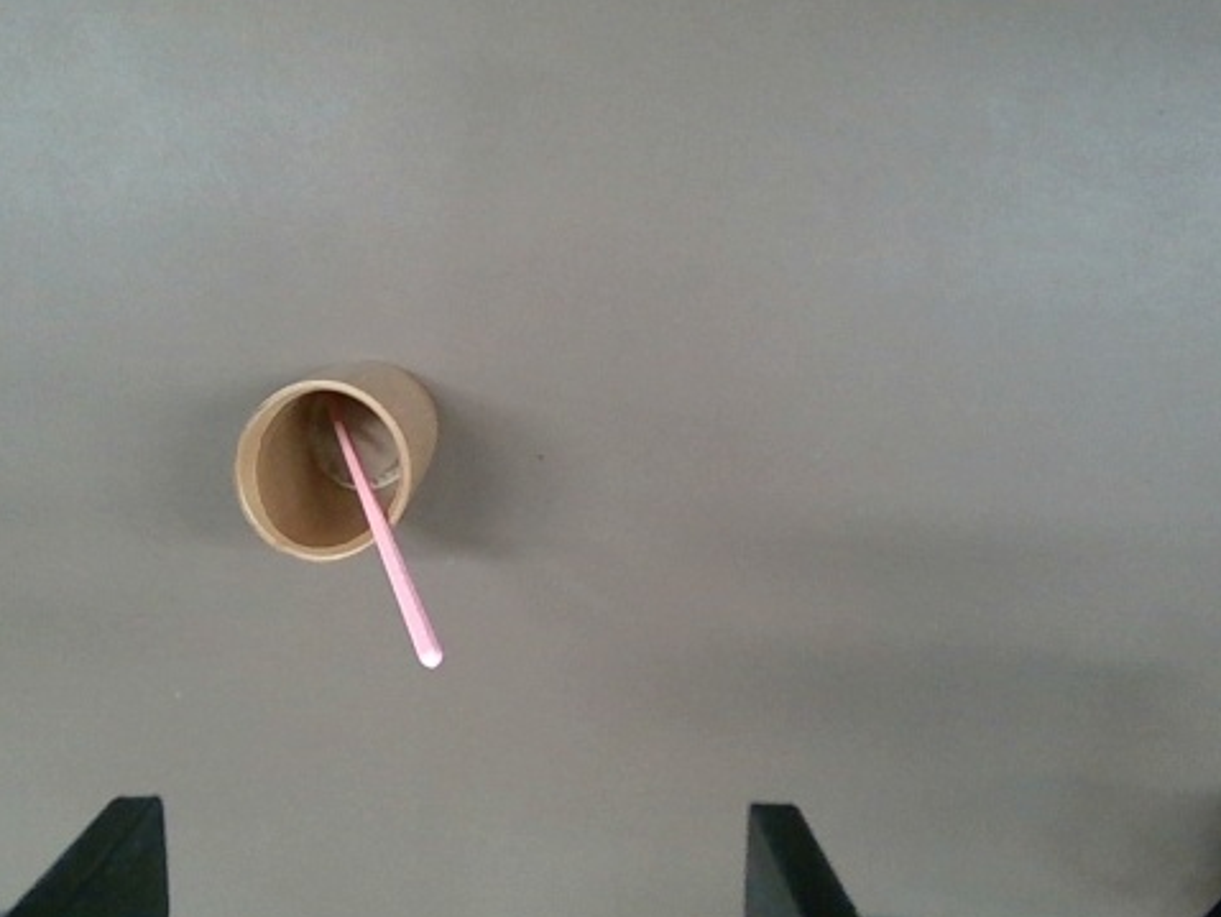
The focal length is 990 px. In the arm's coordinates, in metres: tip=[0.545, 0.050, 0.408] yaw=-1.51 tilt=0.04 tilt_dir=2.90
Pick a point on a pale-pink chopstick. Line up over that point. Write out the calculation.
Pale-pink chopstick: pixel (399, 575)
Where the gripper would land: (515, 460)
Error right in the picture ≈ -0.047 m
Error up in the picture ≈ -0.025 m
Picture right, in the arm's axes = (cos(yaw), sin(yaw)) = (cos(-1.51), sin(-1.51)) = (0.061, -0.998)
Picture up, in the arm's axes = (-sin(yaw), cos(yaw)) = (0.998, 0.061)
Move = error right * picture right + error up * picture up = -0.047 * (0.061, -0.998) + (-0.025) * (0.998, 0.061) = (-0.028, 0.045) m
Goal = tip + move = (0.545, 0.050) + (-0.028, 0.045) = (0.517, 0.095) m
Length of the move = sqrt((-0.028)^2 + 0.045^2) = 0.053 m
Lined up before moving (within 0.02 m)? 0.053 >= 0.02, so no
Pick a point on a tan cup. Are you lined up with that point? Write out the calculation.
Tan cup: pixel (297, 489)
Where the gripper would land: (515, 460)
Error right in the picture ≈ -0.107 m
Error up in the picture ≈ -0.002 m
Picture right, in the arm's axes = (cos(yaw), sin(yaw)) = (cos(-1.51), sin(-1.51)) = (0.061, -0.998)
Picture up, in the arm's axes = (-sin(yaw), cos(yaw)) = (0.998, 0.061)
Move = error right * picture right + error up * picture up = -0.107 * (0.061, -0.998) + (-0.002) * (0.998, 0.061) = (-0.009, 0.107) m
Goal = tip + move = (0.545, 0.050) + (-0.009, 0.107) = (0.536, 0.157) m
Length of the move = sqrt((-0.009)^2 + 0.107^2) = 0.107 m
Lined up (within 0.02 m)? 0.107 >= 0.02, so no
